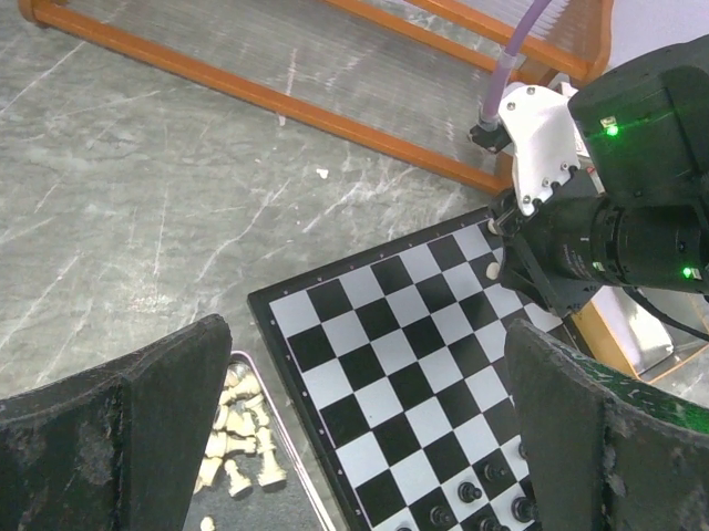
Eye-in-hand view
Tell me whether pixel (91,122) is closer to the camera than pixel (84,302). no
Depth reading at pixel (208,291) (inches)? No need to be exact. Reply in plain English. It's roughly 16 inches from the lens.
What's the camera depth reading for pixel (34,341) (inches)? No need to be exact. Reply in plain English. That's 14 inches.
